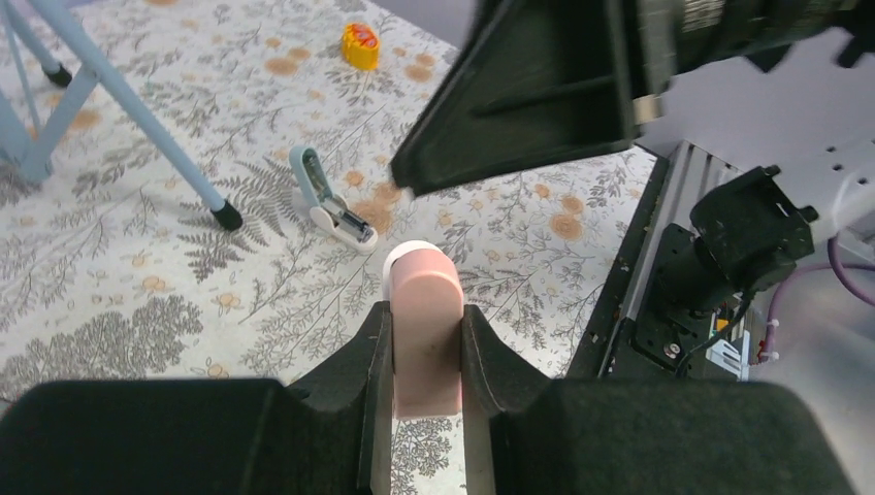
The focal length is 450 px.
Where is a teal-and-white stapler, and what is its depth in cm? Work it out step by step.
Pixel: (330, 201)
Edges: (289, 154), (365, 253)
Span in the image = √((365 − 289)² + (253 − 154)²) = 125 px
Actual span ≈ 11.0 cm
Depth = focal length × actual span / span in the image = 450 × 11.0 / 125 = 39.6 cm
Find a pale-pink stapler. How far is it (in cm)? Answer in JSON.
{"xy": [424, 341], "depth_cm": 13.4}
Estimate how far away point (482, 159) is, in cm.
16.1
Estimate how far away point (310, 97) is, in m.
0.537
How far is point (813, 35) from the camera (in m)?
0.191
